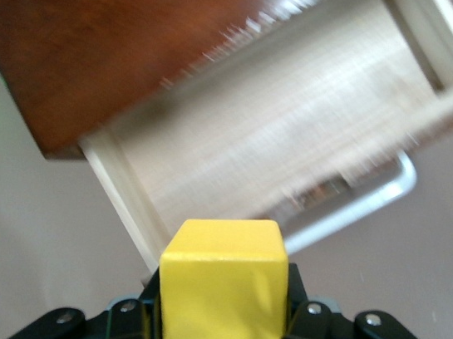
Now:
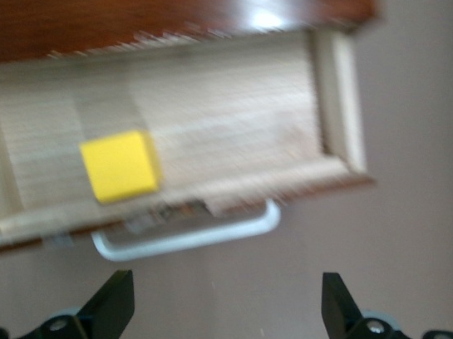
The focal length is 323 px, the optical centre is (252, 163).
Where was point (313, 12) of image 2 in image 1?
out of view
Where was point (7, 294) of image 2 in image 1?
hidden
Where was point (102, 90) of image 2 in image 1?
[204, 111]
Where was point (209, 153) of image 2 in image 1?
[319, 134]
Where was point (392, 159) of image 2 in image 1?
out of view
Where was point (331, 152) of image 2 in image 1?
[446, 87]
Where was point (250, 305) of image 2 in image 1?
[409, 290]
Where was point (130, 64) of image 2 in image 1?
[219, 80]
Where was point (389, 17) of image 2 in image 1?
out of view
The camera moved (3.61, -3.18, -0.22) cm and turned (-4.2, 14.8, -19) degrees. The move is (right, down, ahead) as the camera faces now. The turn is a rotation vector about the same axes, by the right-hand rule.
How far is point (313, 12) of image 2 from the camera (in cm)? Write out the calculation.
In image 1: out of view, so can't triangulate
Depth ≈ 23.7 cm
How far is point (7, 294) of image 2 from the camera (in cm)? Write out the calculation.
In image 1: hidden, so can't triangulate
Depth ≈ 41.5 cm
